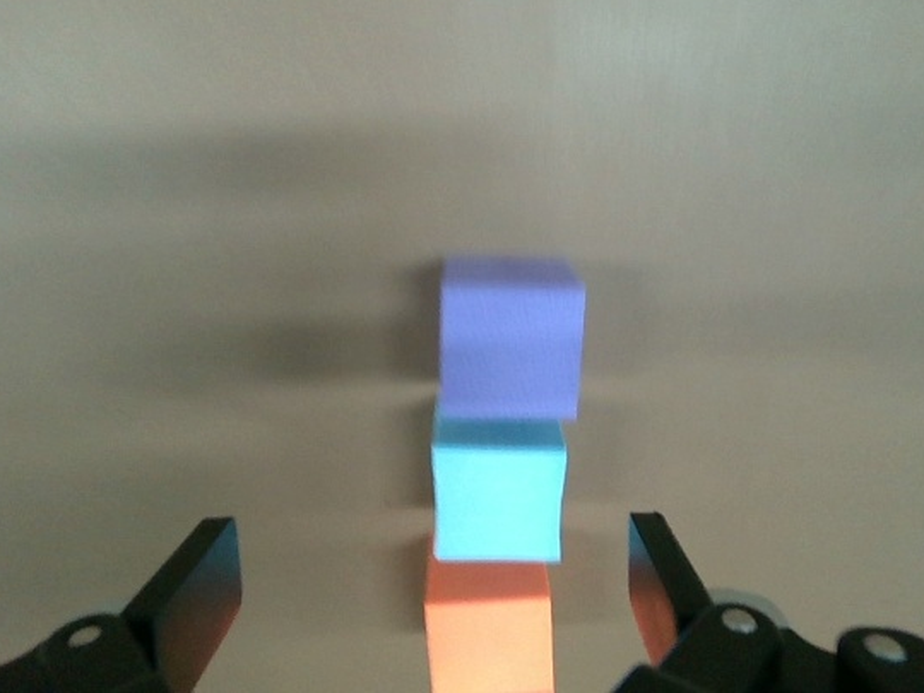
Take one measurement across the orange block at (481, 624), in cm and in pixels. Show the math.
True size ≈ 6.3 cm
Edge pixels: (425, 624), (551, 624)
Apparent size = 551 - 425 = 126 px
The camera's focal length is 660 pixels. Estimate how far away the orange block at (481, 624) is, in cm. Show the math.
Depth = focal length × true size / apparent size = 660 × 6.3 / 126 = 33.0 cm
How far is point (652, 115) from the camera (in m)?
0.31
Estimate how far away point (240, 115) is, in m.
0.31
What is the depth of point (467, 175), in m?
0.32
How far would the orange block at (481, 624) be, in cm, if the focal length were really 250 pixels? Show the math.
Depth = focal length × true size / apparent size = 250 × 6.3 / 126 = 12.5 cm
